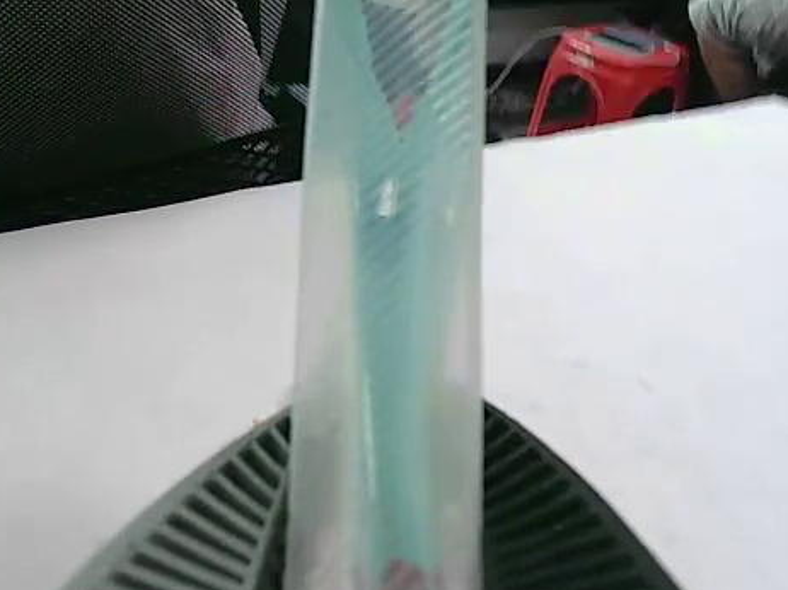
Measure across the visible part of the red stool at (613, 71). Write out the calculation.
True size ≈ 35.2 cm
Endpoints: (541, 85), (687, 58)
Size in pixels = √((687 − 541)² + (85 − 58)²) = 148 px
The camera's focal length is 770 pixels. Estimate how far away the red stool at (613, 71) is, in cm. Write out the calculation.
Distance = focal length × true size ÷ size in pixels = 770 × 35.2 ÷ 148 = 183.1 cm
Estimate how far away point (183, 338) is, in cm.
41.3
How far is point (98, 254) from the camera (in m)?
0.471
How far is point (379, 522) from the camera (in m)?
0.132
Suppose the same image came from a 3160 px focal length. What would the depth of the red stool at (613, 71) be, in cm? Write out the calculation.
Distance = focal length × true size ÷ size in pixels = 3160 × 35.2 ÷ 148 = 751.6 cm
